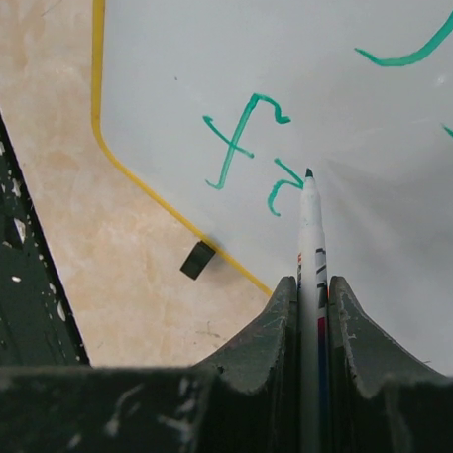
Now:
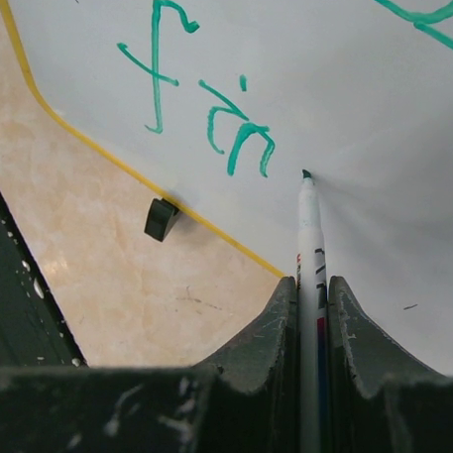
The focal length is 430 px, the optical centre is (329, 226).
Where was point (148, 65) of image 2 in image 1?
[228, 137]
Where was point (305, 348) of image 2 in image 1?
on the gripper
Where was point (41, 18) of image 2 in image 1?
[131, 81]
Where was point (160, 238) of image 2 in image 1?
[194, 277]
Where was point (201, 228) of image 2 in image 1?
[229, 267]
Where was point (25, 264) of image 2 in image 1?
[51, 286]
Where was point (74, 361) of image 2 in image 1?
hidden
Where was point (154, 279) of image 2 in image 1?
[177, 311]
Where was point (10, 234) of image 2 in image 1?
[41, 257]
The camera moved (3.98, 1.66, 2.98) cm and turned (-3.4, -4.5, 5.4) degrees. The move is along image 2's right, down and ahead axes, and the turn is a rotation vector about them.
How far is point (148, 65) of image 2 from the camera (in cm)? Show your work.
Same point in image 1: (228, 137)
Lens distortion: small
Corrected for the turn = (228, 137) rotated by (3.4, 4.5, -5.4) degrees = (253, 120)
Shift in x = 253 − 148 = 105 px
Pixels from centre = 253 − 329 = -76 px
Depth = (focal length × move right − pixels from centre × move ahead) ÷ shift = (430 × 3.98 − (-76) × 2.98) ÷ 105 = (1711.4 − (-226.48)) ÷ 105 = 1937.88 ÷ 105 = 18.5 cm
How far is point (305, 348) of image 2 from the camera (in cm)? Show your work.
Same point in image 1: it moves with the camera, so can't triangulate
Depth ≈ 8.2 cm
